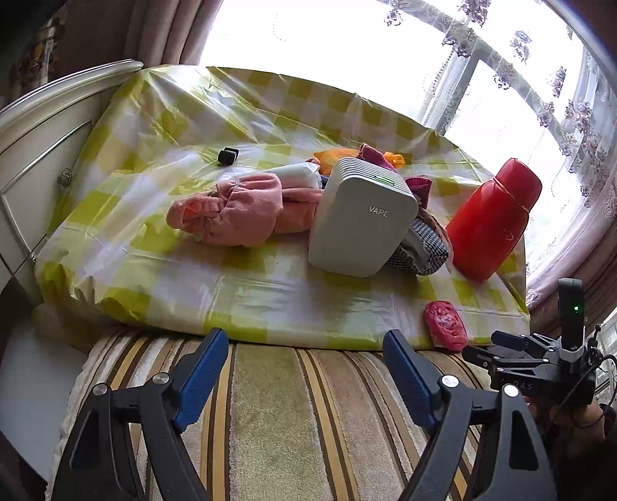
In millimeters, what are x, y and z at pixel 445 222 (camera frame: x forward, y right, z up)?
(487, 333, 100)

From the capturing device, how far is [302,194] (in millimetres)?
273

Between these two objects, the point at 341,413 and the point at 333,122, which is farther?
the point at 333,122

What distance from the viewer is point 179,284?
0.680 ft

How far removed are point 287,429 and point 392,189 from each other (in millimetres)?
201

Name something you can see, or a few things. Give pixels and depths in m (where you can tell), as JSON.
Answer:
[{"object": "white cabinet", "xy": [34, 153]}, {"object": "grey box", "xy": [360, 216], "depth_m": 0.211}]

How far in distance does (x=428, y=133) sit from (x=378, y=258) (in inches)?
23.98

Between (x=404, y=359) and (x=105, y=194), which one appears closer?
(x=404, y=359)

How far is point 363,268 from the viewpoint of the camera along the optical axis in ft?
0.87

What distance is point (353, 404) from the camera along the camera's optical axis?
0.464 feet

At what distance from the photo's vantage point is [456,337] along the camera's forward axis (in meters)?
0.23

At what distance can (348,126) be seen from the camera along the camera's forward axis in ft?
1.85

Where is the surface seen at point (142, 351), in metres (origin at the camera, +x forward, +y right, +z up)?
(0.158, -0.137, -0.074)

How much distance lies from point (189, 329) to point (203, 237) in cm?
9.7

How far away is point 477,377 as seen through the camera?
18.6 cm

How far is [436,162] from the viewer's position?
58.3cm

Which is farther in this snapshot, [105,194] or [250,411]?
[105,194]

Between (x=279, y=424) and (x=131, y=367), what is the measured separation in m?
0.12
